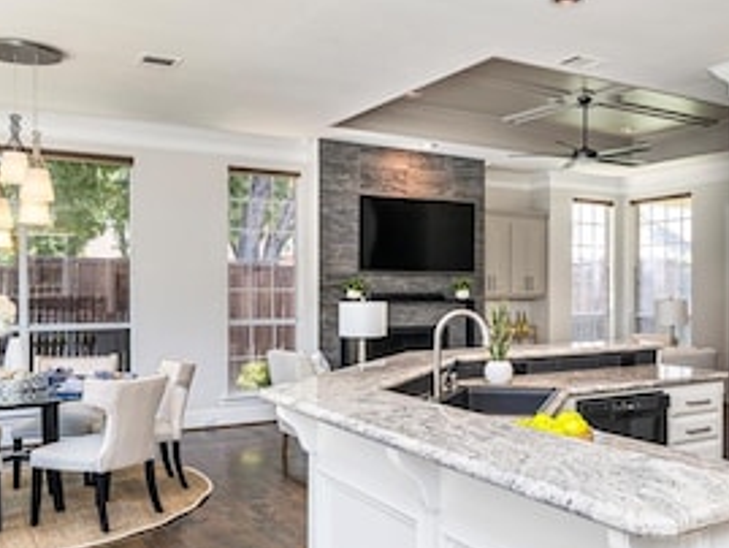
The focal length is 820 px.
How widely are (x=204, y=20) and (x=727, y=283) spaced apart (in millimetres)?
6612

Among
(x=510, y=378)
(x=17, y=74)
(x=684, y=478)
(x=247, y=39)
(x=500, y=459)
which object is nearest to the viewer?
(x=684, y=478)

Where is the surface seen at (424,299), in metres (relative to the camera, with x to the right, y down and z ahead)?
(0.69, 0.28, 8.88)

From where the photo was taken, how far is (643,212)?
10.2 m

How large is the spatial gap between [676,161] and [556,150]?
178 centimetres

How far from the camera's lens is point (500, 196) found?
33.3ft

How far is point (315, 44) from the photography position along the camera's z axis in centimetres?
518

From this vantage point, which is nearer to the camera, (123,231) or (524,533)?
(524,533)

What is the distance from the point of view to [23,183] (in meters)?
5.20

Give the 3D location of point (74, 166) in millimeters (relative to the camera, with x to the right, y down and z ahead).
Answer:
(-2436, -923, 7872)

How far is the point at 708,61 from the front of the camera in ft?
16.1

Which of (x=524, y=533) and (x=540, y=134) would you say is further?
(x=540, y=134)

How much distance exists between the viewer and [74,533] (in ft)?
15.5

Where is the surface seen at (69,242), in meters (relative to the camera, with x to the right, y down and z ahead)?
(-2.49, -0.26, 7.89)

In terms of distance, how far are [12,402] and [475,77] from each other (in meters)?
3.66

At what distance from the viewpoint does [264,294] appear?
28.2 ft

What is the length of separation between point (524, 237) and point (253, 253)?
10.9 feet

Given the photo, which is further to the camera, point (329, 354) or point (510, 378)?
point (329, 354)

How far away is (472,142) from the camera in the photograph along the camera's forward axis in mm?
8630

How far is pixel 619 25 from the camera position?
4.37 m

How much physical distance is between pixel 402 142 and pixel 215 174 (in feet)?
6.22

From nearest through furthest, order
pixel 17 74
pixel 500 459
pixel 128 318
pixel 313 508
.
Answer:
pixel 500 459, pixel 313 508, pixel 17 74, pixel 128 318

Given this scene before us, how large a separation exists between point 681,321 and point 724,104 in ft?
12.8
